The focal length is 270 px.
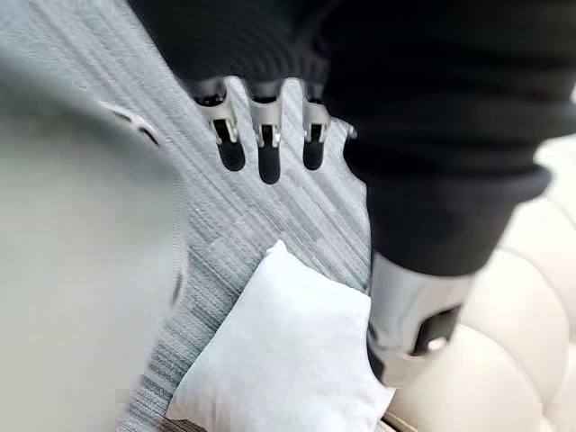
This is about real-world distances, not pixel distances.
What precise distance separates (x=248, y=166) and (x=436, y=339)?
0.605m

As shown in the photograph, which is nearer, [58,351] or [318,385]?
[58,351]

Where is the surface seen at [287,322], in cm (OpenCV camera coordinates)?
(-1.5, 17.6, 48.4)

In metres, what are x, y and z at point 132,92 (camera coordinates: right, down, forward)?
(-0.314, -0.253, 0.526)

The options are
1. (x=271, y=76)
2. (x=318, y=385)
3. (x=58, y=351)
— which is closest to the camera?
(x=271, y=76)

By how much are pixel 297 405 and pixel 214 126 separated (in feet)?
1.336

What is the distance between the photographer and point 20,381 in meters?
0.126

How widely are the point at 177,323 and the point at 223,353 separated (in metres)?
0.120

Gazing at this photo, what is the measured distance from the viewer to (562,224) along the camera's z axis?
1.976 feet

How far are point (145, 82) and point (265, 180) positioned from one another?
1.676ft

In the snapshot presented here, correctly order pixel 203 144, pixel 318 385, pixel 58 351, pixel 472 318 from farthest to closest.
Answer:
pixel 203 144
pixel 472 318
pixel 318 385
pixel 58 351

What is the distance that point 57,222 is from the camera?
0.462ft

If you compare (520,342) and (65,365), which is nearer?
(65,365)

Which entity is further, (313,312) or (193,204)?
(193,204)

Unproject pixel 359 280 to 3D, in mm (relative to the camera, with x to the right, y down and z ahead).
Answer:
(183, 163, 785)

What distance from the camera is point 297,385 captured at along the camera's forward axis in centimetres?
41.5

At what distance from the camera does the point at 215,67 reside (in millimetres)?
76

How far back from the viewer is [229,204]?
0.611 m

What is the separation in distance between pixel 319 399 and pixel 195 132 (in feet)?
1.793

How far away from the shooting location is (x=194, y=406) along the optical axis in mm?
468

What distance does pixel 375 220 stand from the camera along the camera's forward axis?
0.071 m

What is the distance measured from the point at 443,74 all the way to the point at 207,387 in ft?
1.813

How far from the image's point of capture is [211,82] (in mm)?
108
